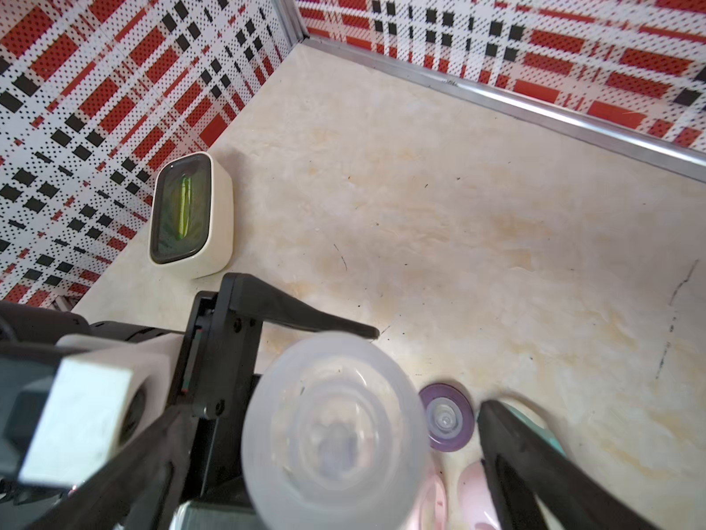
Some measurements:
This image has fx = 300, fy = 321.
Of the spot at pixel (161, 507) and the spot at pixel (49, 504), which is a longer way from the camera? It's the spot at pixel (49, 504).
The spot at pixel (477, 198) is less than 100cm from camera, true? yes
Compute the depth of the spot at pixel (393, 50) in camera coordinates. That's 59.9cm.
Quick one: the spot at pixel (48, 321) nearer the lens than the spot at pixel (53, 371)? no
